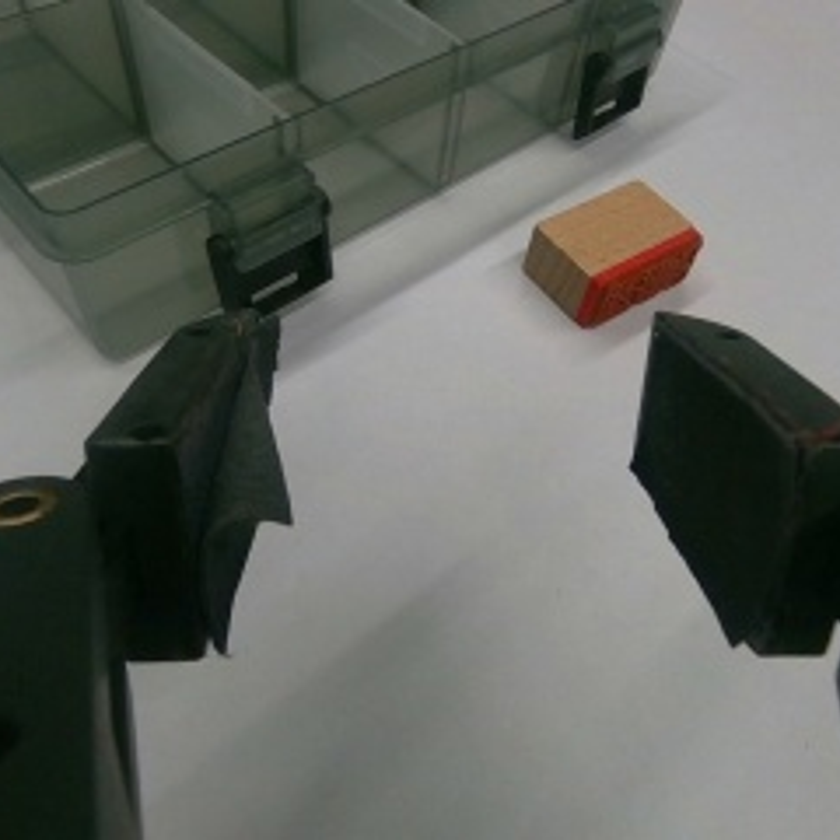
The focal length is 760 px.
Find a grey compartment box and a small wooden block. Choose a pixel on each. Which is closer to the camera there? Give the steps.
Grey compartment box: at (190, 166), depth ~ 13.7 cm
Small wooden block: at (614, 250), depth ~ 17.6 cm
Depths: 13.7 < 17.6
Closer: grey compartment box
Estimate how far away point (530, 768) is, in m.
0.124
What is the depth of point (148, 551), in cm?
7.8
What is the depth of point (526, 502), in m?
0.152
